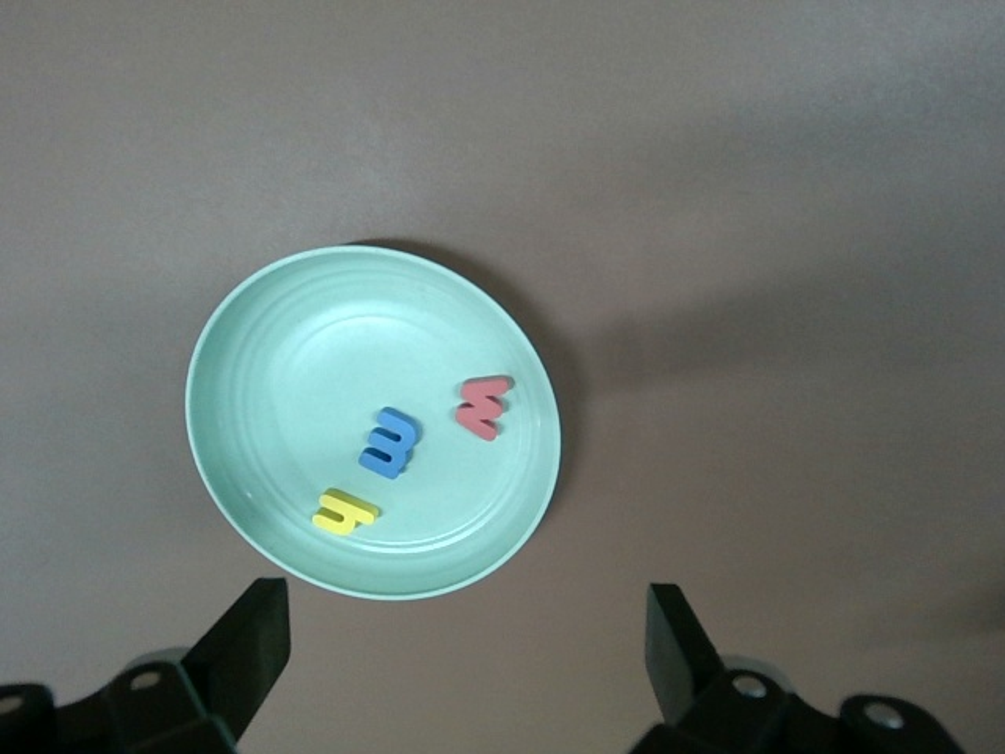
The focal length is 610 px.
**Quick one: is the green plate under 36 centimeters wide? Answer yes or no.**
Yes.

